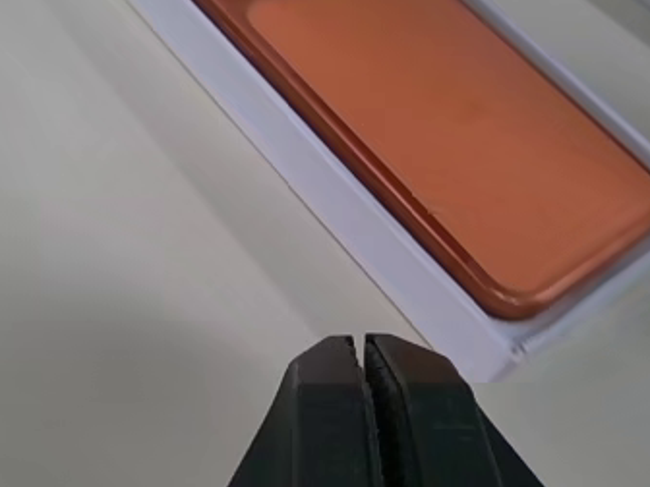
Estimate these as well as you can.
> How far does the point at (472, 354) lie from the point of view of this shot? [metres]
0.172 metres
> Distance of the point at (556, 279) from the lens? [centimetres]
17.3 centimetres
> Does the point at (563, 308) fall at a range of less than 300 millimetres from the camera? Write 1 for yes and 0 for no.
1
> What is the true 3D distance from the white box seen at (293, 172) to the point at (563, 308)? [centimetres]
7.3 centimetres
